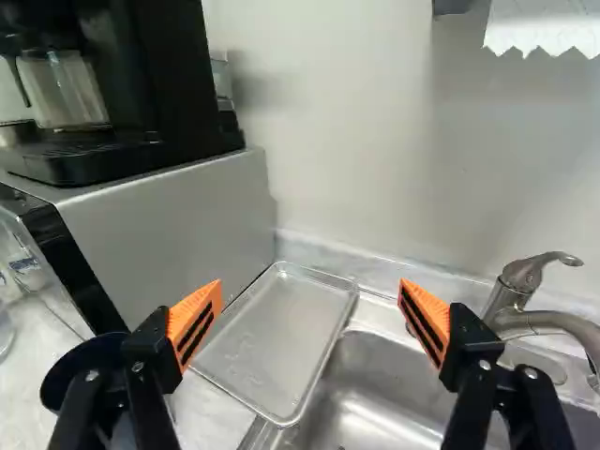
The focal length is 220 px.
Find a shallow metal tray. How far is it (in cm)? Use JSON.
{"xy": [267, 349], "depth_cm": 41.6}
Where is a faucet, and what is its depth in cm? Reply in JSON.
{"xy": [519, 280], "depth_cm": 32.1}
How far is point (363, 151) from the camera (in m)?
0.448
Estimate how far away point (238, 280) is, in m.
0.486
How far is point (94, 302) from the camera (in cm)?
25.1
